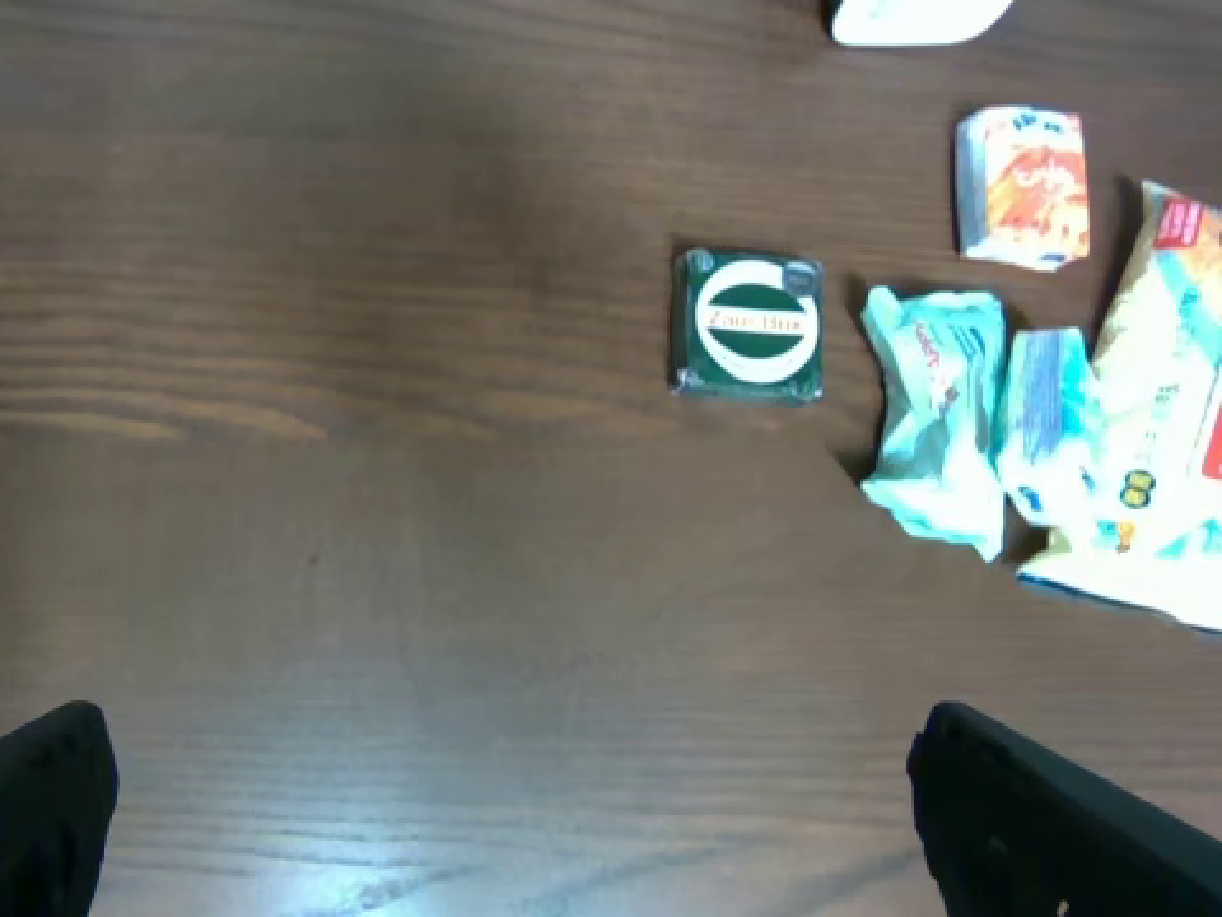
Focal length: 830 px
Input: Hey, how wide's the dark green ointment box at (744, 291)? Use metres.
Output: 0.065
